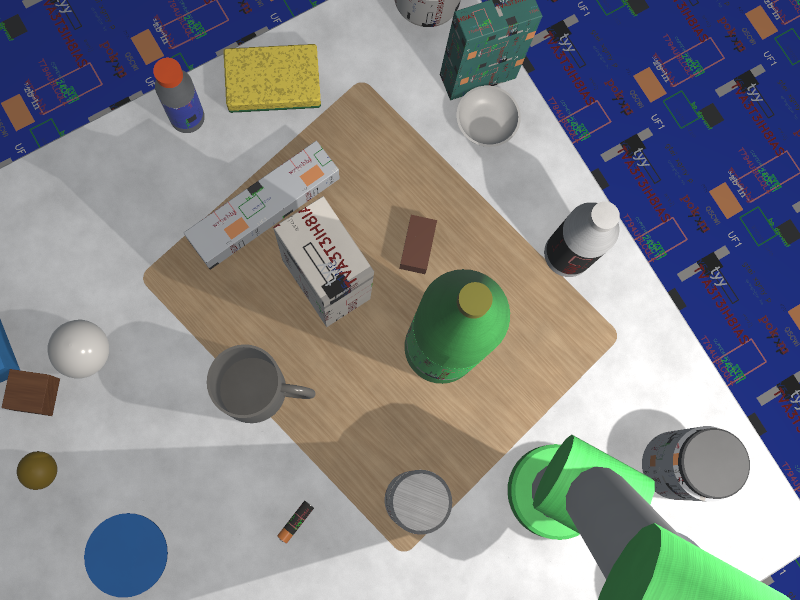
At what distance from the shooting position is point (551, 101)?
2.184m

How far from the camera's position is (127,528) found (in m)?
1.098

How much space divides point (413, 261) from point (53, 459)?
1.530ft

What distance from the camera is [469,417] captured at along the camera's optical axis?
1147 millimetres

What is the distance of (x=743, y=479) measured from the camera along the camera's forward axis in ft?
3.331

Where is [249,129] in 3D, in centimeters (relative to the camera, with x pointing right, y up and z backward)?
(-18.5, 21.0, -119.7)

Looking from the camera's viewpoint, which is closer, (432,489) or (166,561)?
(432,489)

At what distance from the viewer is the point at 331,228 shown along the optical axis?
3.335ft

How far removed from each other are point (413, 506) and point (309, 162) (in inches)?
16.65

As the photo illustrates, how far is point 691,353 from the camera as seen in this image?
1176 millimetres

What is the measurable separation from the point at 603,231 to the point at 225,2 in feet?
4.710

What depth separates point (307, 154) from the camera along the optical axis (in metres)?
1.156

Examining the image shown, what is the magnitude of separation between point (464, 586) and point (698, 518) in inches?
11.30

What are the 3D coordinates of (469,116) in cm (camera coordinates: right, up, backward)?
(8.7, 22.9, -121.1)

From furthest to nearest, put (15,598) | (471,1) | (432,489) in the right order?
(471,1) → (15,598) → (432,489)

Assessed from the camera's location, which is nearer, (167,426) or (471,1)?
(167,426)

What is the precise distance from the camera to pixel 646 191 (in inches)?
84.93

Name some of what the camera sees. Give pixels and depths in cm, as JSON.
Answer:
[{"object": "sponge", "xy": [271, 78], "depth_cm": 118.3}, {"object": "battery", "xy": [295, 522], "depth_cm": 110.0}]
